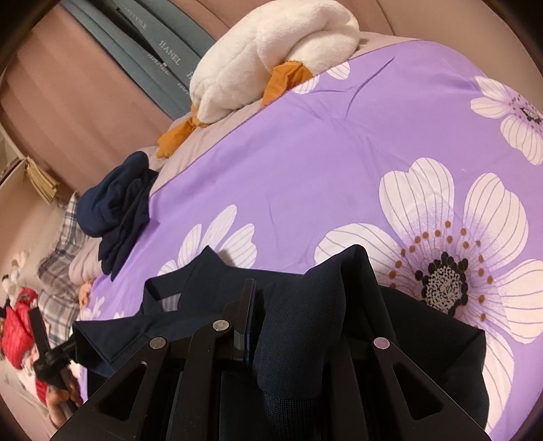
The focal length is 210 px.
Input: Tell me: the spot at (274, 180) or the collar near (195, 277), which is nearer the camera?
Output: collar near (195, 277)
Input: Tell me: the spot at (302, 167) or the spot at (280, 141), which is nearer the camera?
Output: spot at (302, 167)
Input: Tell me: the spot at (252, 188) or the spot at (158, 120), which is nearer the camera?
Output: spot at (252, 188)
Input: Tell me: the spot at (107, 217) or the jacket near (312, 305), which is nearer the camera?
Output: jacket near (312, 305)
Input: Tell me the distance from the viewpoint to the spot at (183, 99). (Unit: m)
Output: 0.832
